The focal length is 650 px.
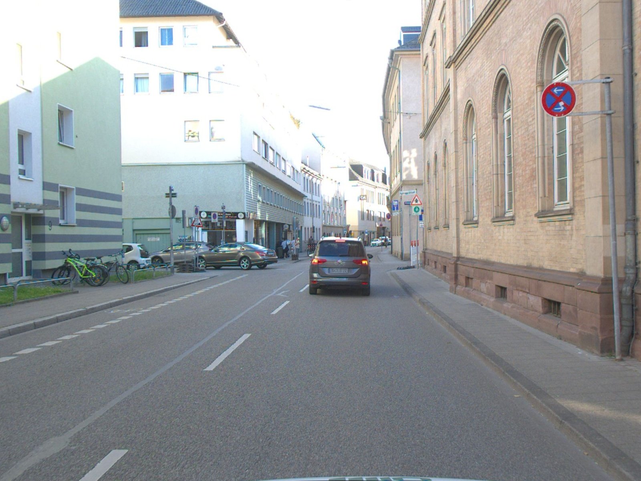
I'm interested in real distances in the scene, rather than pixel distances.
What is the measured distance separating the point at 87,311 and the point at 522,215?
10.1 metres

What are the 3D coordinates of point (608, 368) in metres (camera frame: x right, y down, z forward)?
(3.19, 1.36, 7.07)

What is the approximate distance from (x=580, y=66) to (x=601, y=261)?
268cm

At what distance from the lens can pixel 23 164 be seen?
70.2 ft

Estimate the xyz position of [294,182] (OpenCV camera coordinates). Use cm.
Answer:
(-285, -606, 7180)

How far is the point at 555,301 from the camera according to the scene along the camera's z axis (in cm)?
1023

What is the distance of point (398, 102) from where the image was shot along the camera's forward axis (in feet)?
151

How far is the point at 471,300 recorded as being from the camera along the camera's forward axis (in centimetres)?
1480

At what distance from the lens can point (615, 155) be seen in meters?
7.74

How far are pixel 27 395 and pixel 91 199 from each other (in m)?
20.2

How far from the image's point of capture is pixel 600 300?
7.96 meters

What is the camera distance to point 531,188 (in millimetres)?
11068

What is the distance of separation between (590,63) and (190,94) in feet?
122

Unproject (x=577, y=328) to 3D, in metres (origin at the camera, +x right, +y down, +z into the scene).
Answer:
(3.57, 1.17, 8.86)

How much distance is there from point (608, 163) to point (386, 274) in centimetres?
2022

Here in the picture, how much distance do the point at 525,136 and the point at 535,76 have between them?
1.04 meters

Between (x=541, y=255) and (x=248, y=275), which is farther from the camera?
(x=248, y=275)

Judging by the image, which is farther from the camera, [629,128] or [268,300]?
[268,300]

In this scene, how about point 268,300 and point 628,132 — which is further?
point 268,300

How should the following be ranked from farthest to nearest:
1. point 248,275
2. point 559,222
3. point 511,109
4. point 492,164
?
point 248,275 → point 492,164 → point 511,109 → point 559,222

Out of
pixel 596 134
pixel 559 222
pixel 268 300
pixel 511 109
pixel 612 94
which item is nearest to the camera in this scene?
pixel 612 94

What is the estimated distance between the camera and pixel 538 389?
646cm

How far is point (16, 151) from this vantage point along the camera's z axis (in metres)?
20.4
